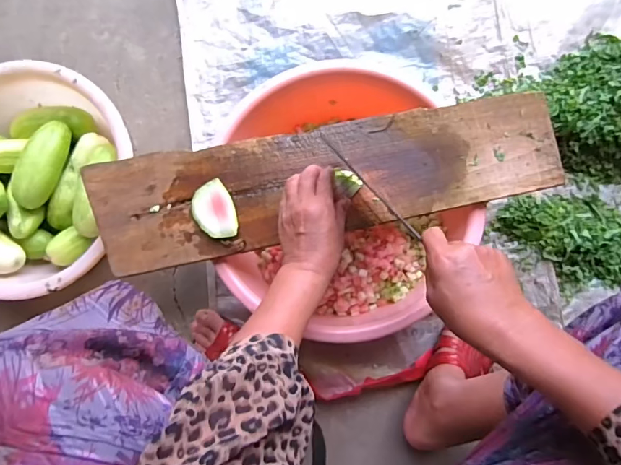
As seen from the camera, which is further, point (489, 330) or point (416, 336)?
point (416, 336)

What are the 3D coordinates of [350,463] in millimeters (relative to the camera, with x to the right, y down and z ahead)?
(65, 375, 707)

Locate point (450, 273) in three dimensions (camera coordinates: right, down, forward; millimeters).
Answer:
(124, 36, 387)

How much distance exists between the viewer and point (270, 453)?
362mm

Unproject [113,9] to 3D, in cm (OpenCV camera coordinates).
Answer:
(-37.5, -42.4, 82.7)

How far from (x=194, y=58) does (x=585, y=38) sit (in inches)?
26.69

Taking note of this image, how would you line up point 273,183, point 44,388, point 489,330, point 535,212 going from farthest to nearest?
point 535,212 > point 273,183 > point 489,330 > point 44,388

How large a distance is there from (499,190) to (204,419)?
448 millimetres

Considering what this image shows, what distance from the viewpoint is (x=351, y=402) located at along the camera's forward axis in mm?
721

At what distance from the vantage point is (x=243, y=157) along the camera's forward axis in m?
0.595

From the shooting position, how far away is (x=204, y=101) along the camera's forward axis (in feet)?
2.572

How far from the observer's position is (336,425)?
0.715 metres

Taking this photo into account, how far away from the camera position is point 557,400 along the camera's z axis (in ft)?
1.129

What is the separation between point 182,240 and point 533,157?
0.478m

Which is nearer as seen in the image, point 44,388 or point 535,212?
point 44,388

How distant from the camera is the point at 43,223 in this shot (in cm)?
74.7

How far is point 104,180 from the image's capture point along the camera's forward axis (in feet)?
2.015

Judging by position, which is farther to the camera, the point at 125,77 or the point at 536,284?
the point at 125,77

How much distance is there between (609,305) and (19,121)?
910 millimetres

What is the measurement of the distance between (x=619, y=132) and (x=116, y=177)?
2.461ft

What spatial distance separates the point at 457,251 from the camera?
1.296 ft

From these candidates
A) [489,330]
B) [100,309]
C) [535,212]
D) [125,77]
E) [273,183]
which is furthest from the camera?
[125,77]

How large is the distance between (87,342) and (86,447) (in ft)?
0.298
